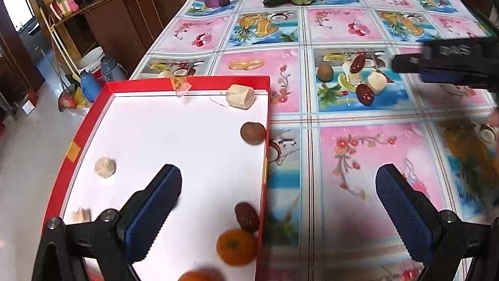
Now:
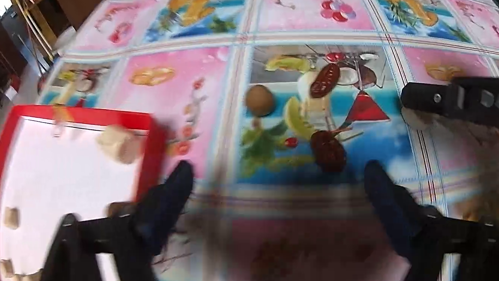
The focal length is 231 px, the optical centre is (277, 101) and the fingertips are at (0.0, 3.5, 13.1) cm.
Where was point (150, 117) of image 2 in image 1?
[267, 78]
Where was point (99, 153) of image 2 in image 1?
[216, 107]
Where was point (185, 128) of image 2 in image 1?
[281, 90]
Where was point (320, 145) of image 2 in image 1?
[360, 90]
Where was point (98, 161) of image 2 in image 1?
[216, 111]
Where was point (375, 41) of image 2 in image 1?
[383, 45]
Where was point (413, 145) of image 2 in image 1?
[409, 94]
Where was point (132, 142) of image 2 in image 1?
[251, 94]
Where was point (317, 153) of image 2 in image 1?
[359, 96]
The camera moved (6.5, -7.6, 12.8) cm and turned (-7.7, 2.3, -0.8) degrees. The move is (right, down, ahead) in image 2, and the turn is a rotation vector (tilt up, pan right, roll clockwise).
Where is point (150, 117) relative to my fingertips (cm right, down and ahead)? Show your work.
Match in image 1: (267, 78)
Lens distortion: too large to triangulate
Depth by eye ≈ 14.0 cm
Right of the camera ≈ -8.7 cm
Down from the camera ≈ 1.1 cm
Offset = (right, down, depth) − fingertips = (-8.7, 1.1, 14.0) − (0.0, 3.5, 13.1) = (-8.7, -2.4, 0.9) cm
Between the fingers? no
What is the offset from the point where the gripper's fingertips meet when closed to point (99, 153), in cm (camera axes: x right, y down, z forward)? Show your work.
Match in image 1: (216, 107)
Lens distortion: too large to triangulate
Depth by eye ≈ 14.9 cm
Right of the camera ≈ -15.1 cm
Down from the camera ≈ 4.4 cm
Offset = (right, down, depth) − fingertips = (-15.1, 4.4, 14.9) − (0.0, 3.5, 13.1) = (-15.1, 0.9, 1.8) cm
Between the fingers? no
